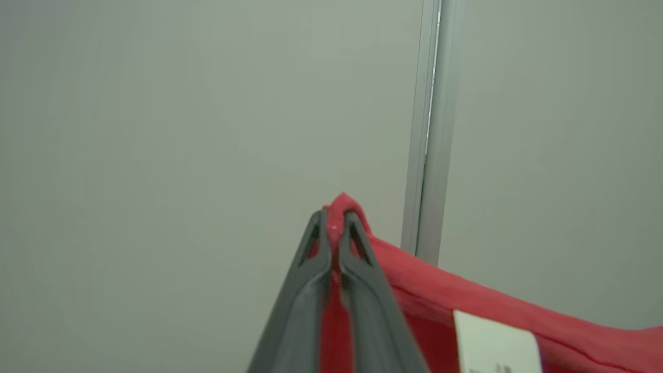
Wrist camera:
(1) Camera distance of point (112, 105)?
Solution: About 16.7 inches from the camera.
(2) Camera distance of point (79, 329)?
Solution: About 17.5 inches from the camera.
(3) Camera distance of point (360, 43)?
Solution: About 18.9 inches from the camera.
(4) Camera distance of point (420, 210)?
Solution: About 20.9 inches from the camera.
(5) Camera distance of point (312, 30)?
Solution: About 18.3 inches from the camera.
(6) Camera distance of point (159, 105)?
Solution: About 17.2 inches from the camera.
